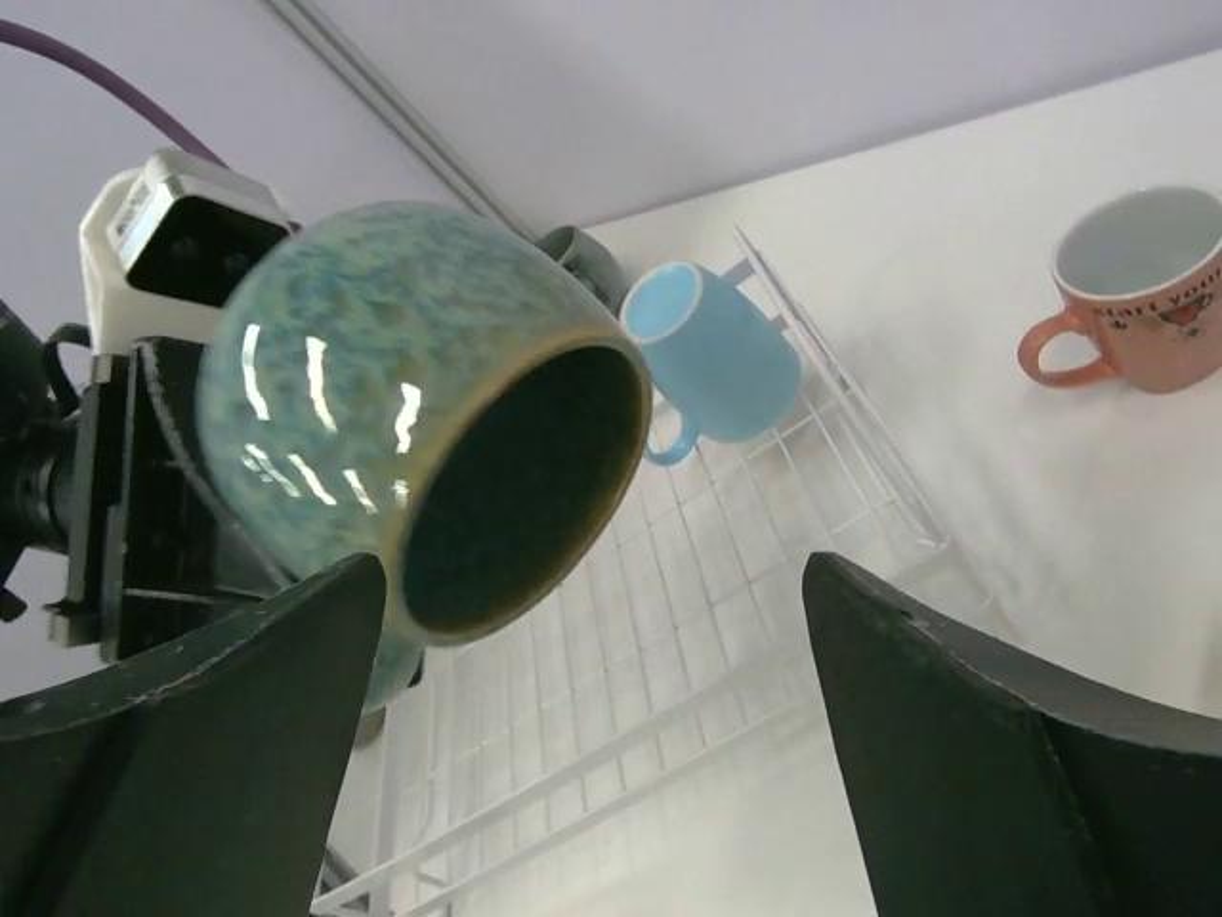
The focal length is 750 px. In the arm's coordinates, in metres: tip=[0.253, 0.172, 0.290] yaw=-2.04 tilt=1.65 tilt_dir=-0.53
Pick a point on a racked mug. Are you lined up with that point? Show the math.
Racked mug: pixel (722, 373)
Where the gripper would land, going straight down: (1006, 899)
Gap right in the picture ≈ -0.032 m
Gap up in the picture ≈ 0.258 m
Picture right, in the arm's axes = (cos(yaw), sin(yaw)) = (cos(-2.04), sin(-2.04)) = (-0.452, -0.892)
Picture up, in the arm's axes = (-sin(yaw), cos(yaw)) = (0.892, -0.452)
Move = gap right × picture right + gap up × picture up = -0.032 × (-0.452, -0.892) + 0.258 × (0.892, -0.452) = (0.245, -0.088) m
Goal = tip + move = (0.253, 0.172) + (0.245, -0.088) = (0.498, 0.084) m
Length of the move = √(0.245² + (-0.088)²) = 0.260 m
Lined up (within 0.02 m)? 0.260 ≥ 0.02, so no
